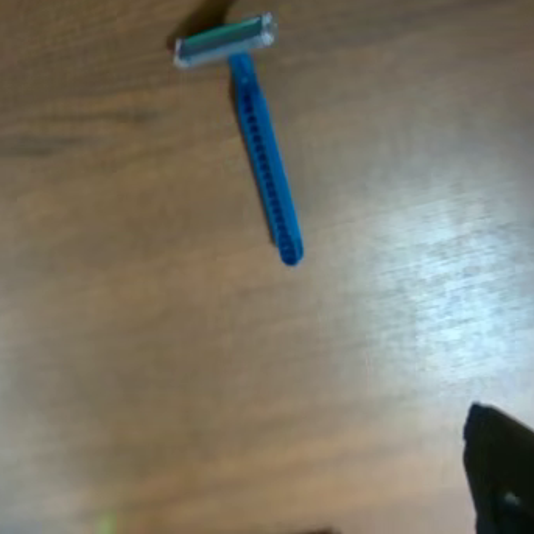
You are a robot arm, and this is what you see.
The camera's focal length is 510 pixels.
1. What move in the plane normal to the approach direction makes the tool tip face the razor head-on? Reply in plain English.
0.004 m to the right and 0.064 m up in the gripper frame.
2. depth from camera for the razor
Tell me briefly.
The razor sits about 0.196 m away.
